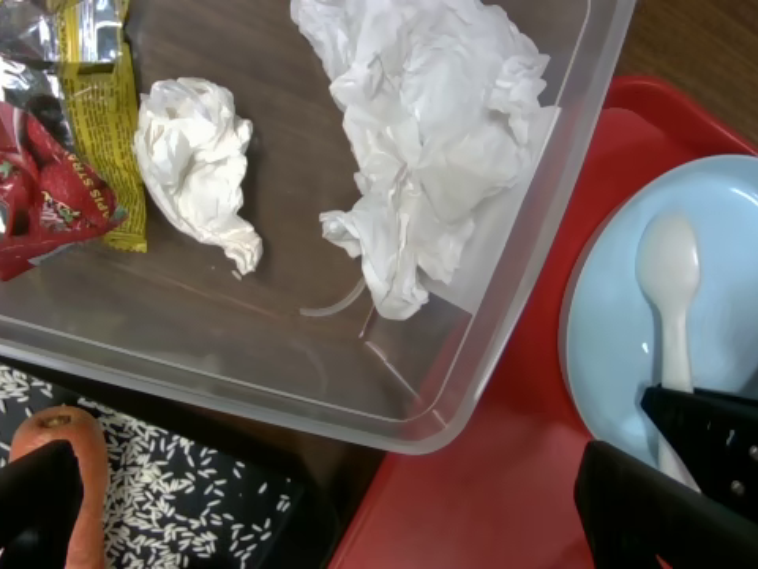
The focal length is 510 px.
Question: Is the red tray at pixel (466, 506) within the 60 cm mark from the gripper's fingertips when measured in a straight line? (yes/no)
Answer: Yes.

Question: Would a 40 cm advance of the gripper push its fingertips past the spot where they're even with the smooth white spoon at pixel (667, 253)? (yes/no)
Answer: Yes.

Question: Keeping the red tray at pixel (466, 506) where it is, which way must the smooth white spoon at pixel (667, 253) be moved to reach it, right or left?
Answer: Left.

Question: Image-space vertical direction of the smooth white spoon at pixel (667, 253) relative to the red tray at pixel (466, 506): up or down?
Answer: Up.

